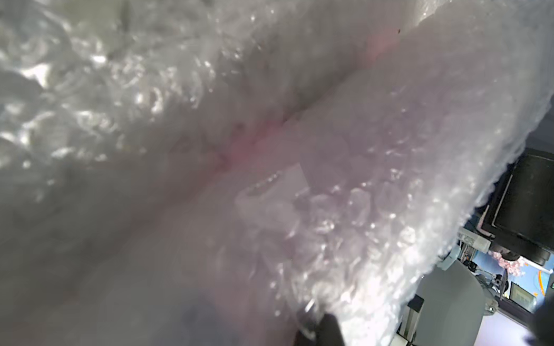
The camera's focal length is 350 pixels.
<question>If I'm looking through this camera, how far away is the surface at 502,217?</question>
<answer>284 millimeters</answer>
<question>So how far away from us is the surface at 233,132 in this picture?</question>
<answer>114 millimeters</answer>
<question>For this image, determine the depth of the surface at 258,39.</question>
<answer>104 millimeters</answer>
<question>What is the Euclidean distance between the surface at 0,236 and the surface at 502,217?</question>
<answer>320 millimeters</answer>
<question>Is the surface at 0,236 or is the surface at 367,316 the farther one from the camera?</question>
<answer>the surface at 367,316</answer>
